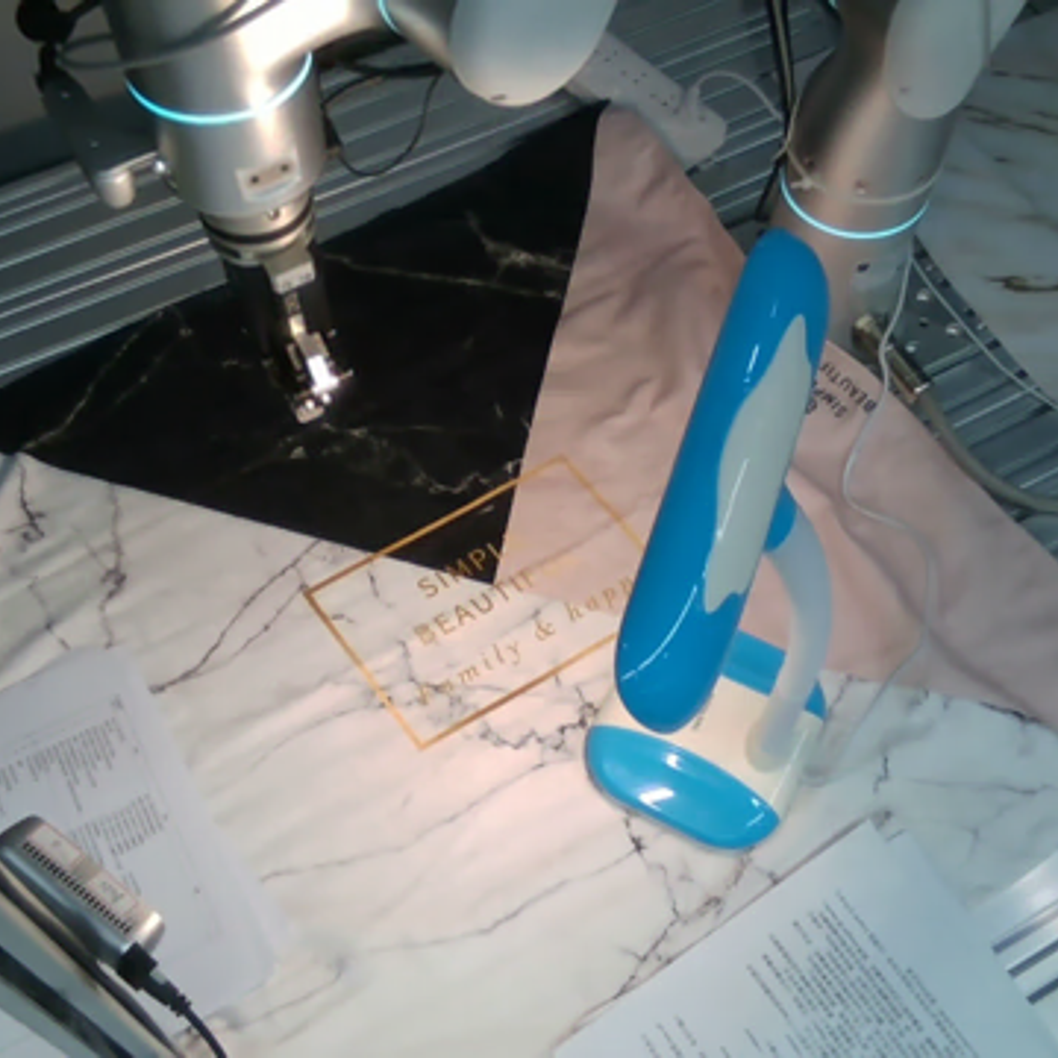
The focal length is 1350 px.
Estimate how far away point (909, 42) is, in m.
0.921
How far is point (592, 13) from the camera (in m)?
0.667
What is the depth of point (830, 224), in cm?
110.5
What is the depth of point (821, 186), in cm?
108.0
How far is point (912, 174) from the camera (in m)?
1.055
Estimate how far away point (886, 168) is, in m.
1.042
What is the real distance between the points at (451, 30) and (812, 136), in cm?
48.6
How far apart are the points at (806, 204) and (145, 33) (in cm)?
60.5
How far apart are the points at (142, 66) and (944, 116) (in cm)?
60.6
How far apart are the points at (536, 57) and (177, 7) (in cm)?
17.3
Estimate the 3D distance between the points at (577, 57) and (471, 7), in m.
0.070
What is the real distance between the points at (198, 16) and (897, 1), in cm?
48.9
